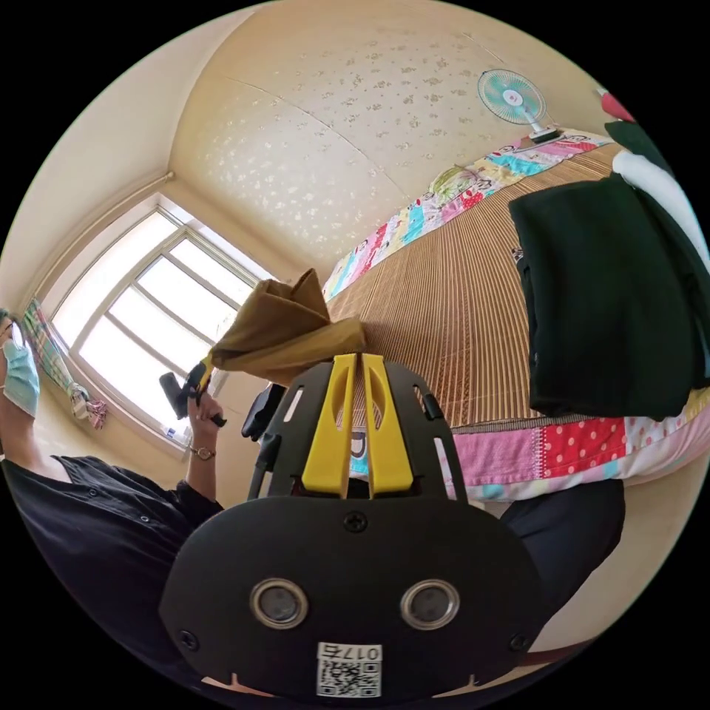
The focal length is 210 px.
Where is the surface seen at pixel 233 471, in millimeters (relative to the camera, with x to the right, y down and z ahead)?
(-989, 881, 1362)

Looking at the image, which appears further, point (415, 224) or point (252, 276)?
point (252, 276)

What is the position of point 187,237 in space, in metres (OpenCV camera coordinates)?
(-1.802, -1.328, 1.530)

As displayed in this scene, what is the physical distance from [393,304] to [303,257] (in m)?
1.68

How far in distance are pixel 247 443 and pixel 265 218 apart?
6.699ft

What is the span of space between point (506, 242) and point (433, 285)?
0.763ft

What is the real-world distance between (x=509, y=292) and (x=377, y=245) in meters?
1.12

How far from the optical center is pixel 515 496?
18.7 centimetres

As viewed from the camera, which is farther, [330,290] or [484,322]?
[330,290]

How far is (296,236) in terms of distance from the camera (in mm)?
1720

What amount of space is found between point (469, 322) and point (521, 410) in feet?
0.68

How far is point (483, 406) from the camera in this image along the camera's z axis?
0.26 meters

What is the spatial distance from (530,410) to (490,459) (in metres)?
0.08

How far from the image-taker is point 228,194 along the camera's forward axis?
4.640ft

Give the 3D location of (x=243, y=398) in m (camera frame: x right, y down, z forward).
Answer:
(-0.917, 0.297, 1.531)

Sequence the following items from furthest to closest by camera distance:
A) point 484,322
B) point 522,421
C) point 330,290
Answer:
point 330,290 → point 484,322 → point 522,421

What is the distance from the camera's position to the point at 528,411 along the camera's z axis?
211mm

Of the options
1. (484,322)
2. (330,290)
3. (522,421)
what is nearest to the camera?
(522,421)

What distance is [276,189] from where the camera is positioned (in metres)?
1.34

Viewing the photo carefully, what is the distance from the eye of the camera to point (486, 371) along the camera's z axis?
0.29m

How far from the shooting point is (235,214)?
1.61 metres

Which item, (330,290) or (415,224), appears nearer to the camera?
(415,224)

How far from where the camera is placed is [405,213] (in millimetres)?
1182
